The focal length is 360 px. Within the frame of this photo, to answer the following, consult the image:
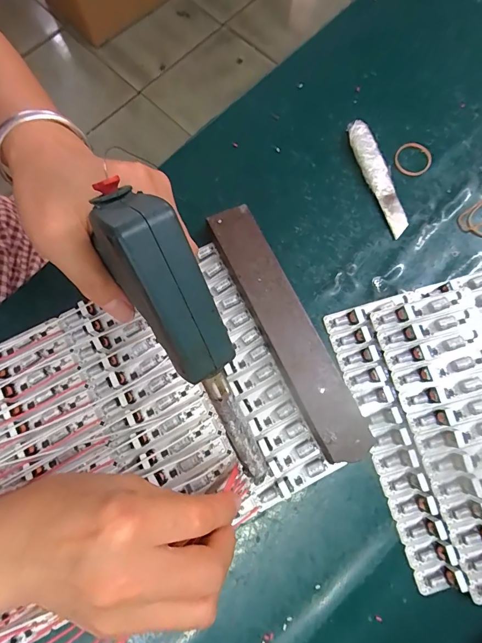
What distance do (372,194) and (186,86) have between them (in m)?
1.367

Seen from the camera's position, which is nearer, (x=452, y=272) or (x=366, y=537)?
(x=366, y=537)

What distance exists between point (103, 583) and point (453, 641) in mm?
221

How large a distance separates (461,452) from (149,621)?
8.20 inches

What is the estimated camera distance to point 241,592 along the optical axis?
0.779 feet

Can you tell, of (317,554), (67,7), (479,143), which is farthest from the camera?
(67,7)

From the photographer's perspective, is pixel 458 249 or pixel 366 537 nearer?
pixel 366 537

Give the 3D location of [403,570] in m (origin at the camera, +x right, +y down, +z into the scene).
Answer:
(0.108, 0.165, 0.237)

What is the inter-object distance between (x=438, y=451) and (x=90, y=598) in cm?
22.0

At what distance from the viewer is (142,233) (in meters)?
0.138

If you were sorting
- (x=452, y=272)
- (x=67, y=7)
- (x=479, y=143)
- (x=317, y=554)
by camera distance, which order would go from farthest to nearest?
1. (x=67, y=7)
2. (x=479, y=143)
3. (x=452, y=272)
4. (x=317, y=554)

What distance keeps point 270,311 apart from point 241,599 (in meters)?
0.194

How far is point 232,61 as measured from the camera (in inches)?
50.59

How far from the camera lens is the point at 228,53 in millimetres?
1284

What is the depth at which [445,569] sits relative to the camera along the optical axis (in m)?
0.231

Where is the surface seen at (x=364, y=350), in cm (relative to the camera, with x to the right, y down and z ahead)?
(9.1, 2.2, 26.4)

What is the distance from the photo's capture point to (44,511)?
0.595 feet

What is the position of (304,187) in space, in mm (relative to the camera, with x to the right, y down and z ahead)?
(53, -113, 302)

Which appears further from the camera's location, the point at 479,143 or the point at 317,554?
the point at 479,143

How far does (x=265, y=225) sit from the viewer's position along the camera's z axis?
295mm

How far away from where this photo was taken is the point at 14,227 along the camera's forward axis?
41.3cm

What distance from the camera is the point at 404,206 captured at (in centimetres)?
30.0

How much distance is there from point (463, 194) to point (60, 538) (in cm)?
37.0
